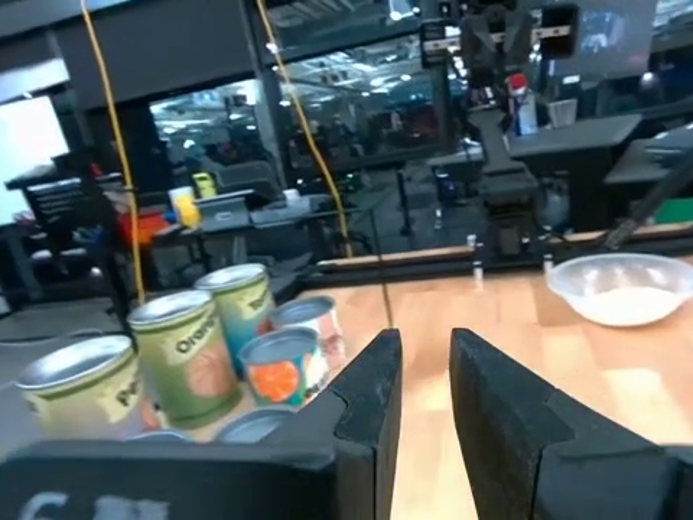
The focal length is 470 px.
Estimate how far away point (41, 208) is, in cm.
224.6
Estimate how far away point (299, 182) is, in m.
3.624
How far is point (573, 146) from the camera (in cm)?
101.3
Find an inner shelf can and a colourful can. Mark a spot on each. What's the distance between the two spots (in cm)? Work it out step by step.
Inner shelf can: pixel (283, 361), depth: about 34.7 cm
Colourful can: pixel (78, 384), depth: about 28.6 cm
Difference across the image: about 11.4 cm
Depth difference = 34.7 - 28.6 = 6.1 cm
Straight-line distance = sqrt(difference across the image^2 + depth difference^2) = sqrt(11.4^2 + 6.1^2) = 12.9 cm
